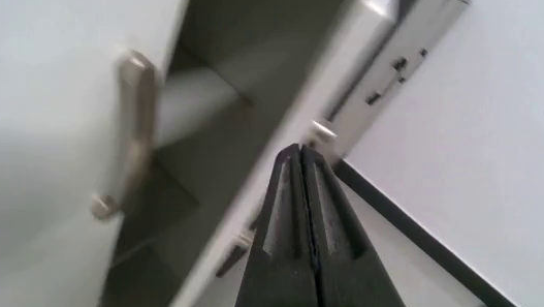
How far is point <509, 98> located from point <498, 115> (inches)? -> 1.6 in
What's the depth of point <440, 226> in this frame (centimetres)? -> 90.3 cm
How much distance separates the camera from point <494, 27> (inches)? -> 27.9 in
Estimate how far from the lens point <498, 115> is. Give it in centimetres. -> 75.9 cm
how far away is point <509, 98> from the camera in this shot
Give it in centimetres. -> 73.8 cm
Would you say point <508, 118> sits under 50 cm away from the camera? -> No
